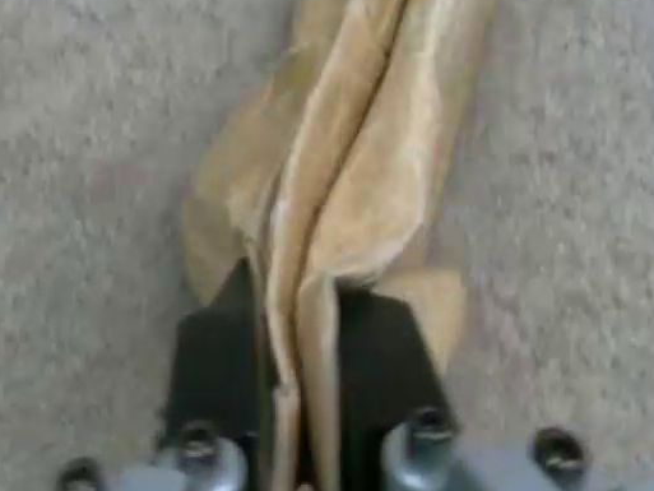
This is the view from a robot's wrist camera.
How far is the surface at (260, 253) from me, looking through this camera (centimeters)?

12.2 cm

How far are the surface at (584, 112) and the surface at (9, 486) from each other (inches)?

7.0 in

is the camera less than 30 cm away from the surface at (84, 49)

yep

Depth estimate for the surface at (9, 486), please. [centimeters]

13.1 cm

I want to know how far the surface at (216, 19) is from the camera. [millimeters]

184 mm

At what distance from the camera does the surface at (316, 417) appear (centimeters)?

11.0 cm

